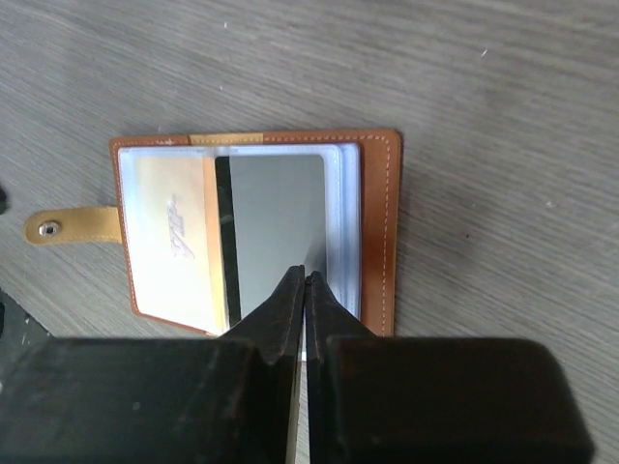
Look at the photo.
Operator: Depth comparison between the spot at [329, 184] and the spot at [86, 130]: which is farther? Answer in JSON.
Robot: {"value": "spot at [86, 130]"}
Operator: How far is the spot at [432, 380] from where the picture was taken? In m, please. Answer in JSON.
Robot: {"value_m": 0.032}
Operator: I'm trying to tell which is farther from the camera, the spot at [594, 392] or the spot at [233, 269]. Answer in JSON.
Robot: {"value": "spot at [233, 269]"}
Operator: What is the depth value of the spot at [64, 16]? In m, please. Answer in JSON.
Robot: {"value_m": 0.208}
Operator: How far away does the spot at [415, 18] sit from the point where this was shot? In m, please. Answer in JSON.
Robot: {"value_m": 0.128}
Operator: How far is the spot at [432, 380] to the spot at [594, 392]? In m, please. Answer in JSON.
Robot: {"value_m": 0.133}
